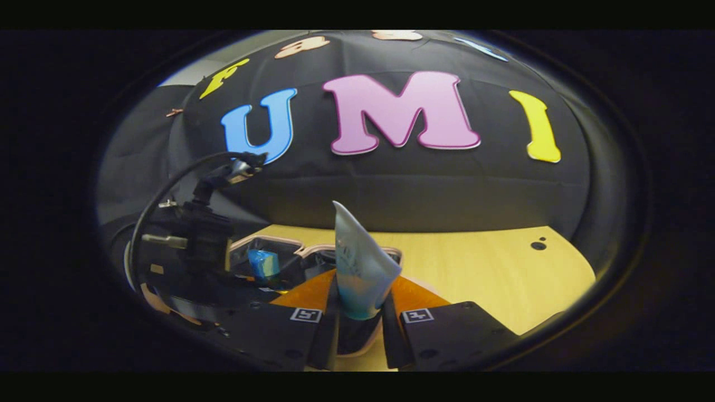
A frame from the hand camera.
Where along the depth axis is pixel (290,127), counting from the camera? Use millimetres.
Pixel (290,127) is at a depth of 394 mm.
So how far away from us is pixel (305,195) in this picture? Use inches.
In camera coordinates, pixel (305,195) has a depth of 20.4 in.
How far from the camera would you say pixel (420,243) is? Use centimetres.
Looking through the camera, pixel (420,243) is about 44.8 cm away.
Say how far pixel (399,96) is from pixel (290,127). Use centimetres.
The vector from pixel (399,96) to pixel (290,127) has a length of 31.4 cm.
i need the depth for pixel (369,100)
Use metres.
Pixel (369,100) has a depth from the camera of 0.315 m.
